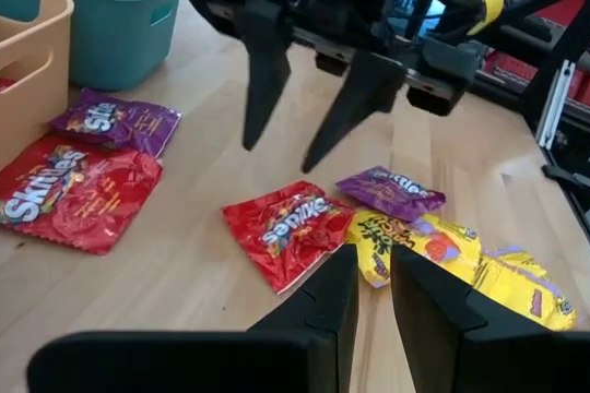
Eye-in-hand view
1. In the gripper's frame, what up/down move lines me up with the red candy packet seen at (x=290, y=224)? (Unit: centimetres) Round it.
Down by 4 cm
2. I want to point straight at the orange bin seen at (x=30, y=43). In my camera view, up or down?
Up
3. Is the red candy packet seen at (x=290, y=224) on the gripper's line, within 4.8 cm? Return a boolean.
False
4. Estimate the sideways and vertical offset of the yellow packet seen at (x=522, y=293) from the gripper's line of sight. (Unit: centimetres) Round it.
Right by 12 cm, down by 9 cm
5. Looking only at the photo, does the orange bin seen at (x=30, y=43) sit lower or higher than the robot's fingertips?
Higher
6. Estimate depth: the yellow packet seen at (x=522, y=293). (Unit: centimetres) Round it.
Roughly 25 cm
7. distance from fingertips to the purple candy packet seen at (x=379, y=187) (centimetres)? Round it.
Roughly 19 cm
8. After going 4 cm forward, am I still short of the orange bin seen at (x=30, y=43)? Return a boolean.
True
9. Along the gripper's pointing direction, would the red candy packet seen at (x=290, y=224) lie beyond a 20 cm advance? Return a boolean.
False
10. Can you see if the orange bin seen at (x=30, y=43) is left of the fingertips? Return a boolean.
True
